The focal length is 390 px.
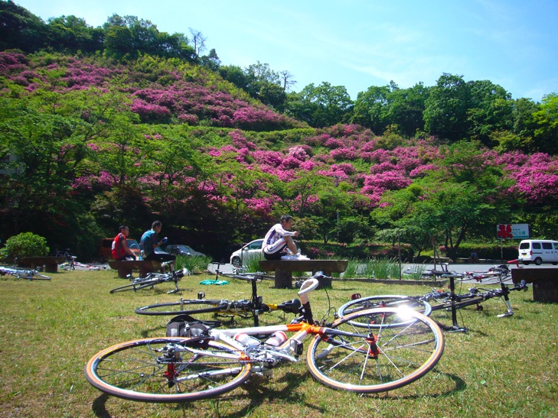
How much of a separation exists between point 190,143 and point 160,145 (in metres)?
1.74

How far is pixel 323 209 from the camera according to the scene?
2490cm

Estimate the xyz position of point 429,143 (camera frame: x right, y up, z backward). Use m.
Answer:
(16.24, 7.13, -42.70)

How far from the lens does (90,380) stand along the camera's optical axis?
2.40 meters

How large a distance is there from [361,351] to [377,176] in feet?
97.8

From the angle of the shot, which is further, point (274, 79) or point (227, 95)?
point (274, 79)

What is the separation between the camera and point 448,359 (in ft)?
10.8

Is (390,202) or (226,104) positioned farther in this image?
(226,104)

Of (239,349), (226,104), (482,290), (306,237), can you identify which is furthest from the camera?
(226,104)

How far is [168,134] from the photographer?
23.3 m

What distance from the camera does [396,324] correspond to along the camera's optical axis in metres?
3.01

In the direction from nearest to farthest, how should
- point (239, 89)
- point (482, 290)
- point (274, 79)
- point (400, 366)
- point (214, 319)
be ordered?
point (400, 366) < point (214, 319) < point (482, 290) < point (239, 89) < point (274, 79)

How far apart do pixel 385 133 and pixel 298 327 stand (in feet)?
149

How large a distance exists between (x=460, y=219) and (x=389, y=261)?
13097mm

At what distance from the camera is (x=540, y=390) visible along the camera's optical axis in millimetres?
2672

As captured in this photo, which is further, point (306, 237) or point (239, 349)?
point (306, 237)

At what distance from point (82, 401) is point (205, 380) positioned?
0.79 m

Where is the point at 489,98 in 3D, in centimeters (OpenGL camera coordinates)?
(2532, 1335, -4744)

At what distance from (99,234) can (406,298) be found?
20938 mm

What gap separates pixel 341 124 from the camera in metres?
49.1

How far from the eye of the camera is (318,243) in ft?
78.7

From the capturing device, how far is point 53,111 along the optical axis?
75.6 feet

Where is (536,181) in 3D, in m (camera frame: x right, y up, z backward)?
(17.51, 1.88, -26.84)
